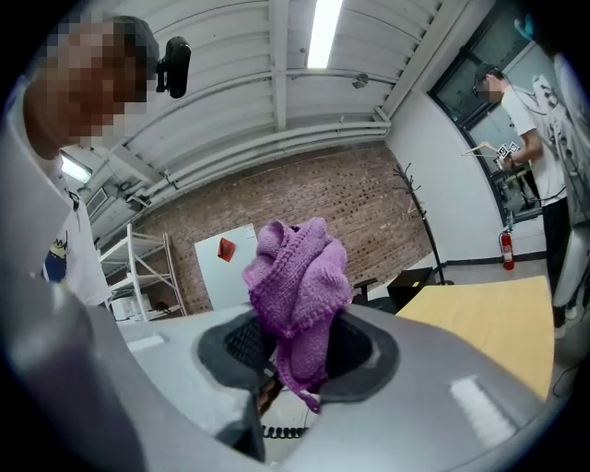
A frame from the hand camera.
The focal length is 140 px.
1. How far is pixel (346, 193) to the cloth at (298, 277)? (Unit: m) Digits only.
1.98
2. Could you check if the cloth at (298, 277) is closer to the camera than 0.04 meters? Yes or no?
No
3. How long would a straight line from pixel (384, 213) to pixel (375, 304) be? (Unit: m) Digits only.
1.32
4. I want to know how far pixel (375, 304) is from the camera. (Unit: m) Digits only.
1.11
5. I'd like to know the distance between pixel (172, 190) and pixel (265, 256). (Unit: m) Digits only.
2.21
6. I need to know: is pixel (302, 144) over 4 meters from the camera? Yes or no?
No
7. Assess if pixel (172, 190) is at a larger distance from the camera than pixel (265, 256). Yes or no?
Yes
